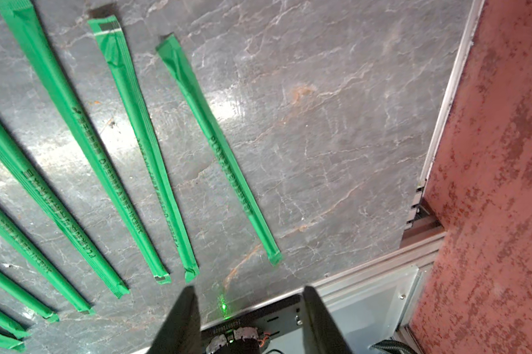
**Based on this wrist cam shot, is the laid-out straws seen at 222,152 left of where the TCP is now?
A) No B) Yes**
B

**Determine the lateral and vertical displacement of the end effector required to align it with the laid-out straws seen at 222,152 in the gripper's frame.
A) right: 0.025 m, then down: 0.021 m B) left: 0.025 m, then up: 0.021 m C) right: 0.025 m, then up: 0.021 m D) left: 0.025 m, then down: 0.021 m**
D

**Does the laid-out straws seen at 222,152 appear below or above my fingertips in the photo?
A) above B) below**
A

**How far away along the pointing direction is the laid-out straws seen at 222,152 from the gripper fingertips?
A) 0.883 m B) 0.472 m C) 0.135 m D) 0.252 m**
C

